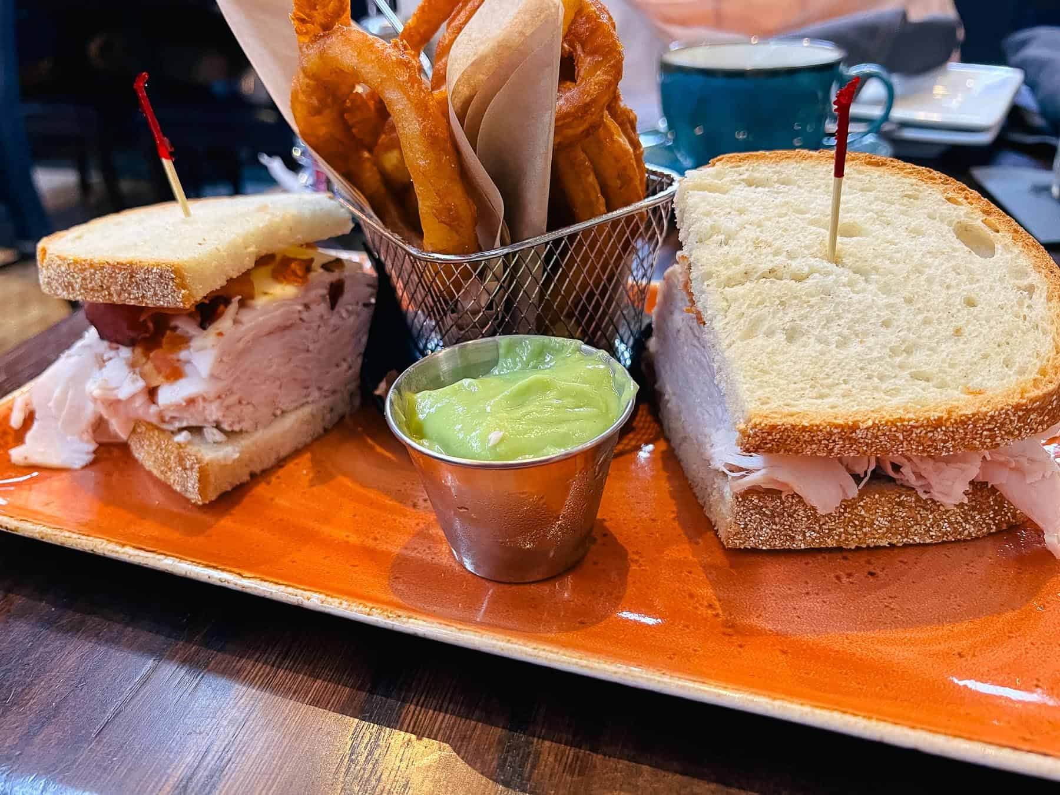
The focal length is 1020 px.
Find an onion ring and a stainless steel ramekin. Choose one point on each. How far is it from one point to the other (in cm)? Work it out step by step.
Onion ring: at (410, 123), depth ≈ 31.7 cm
Stainless steel ramekin: at (509, 492), depth ≈ 28.1 cm
Gap in the image plane ≈ 11.5 cm
Depth gap = 31.7 - 28.1 = 3.6 cm
Distance = sqrt(gap in the image plane^2 + depth gap^2) = sqrt(11.5^2 + 3.6^2) = 12.1 cm
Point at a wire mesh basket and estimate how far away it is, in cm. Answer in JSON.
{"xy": [535, 278], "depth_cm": 34.8}
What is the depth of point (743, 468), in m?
0.30
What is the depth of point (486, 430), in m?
0.28
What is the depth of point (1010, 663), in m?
0.26
